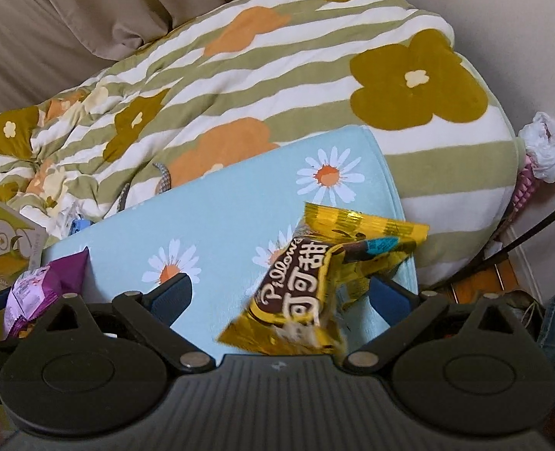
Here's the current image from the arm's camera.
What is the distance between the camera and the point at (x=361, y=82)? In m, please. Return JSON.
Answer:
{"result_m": 0.479}
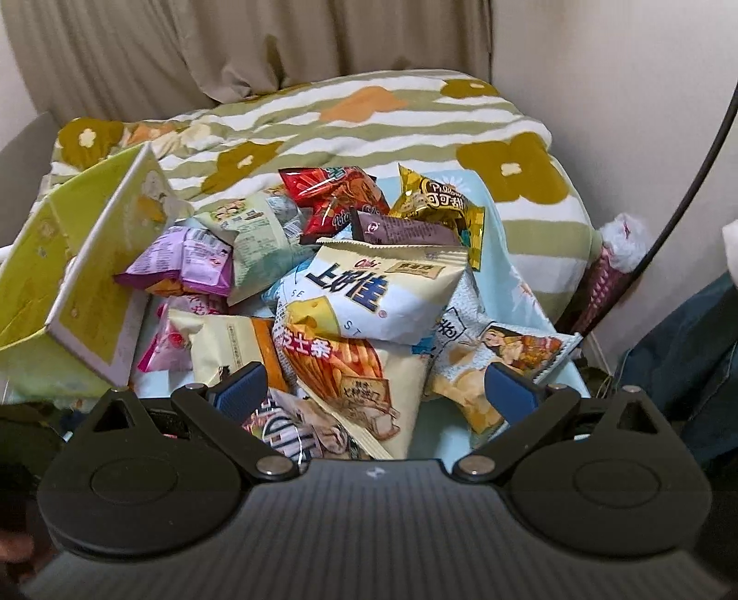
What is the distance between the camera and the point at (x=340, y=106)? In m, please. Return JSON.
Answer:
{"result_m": 0.983}
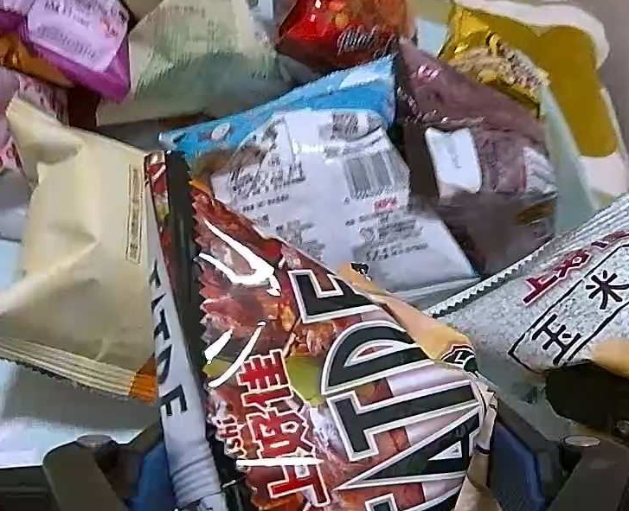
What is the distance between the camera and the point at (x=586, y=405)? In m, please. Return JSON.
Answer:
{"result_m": 0.189}
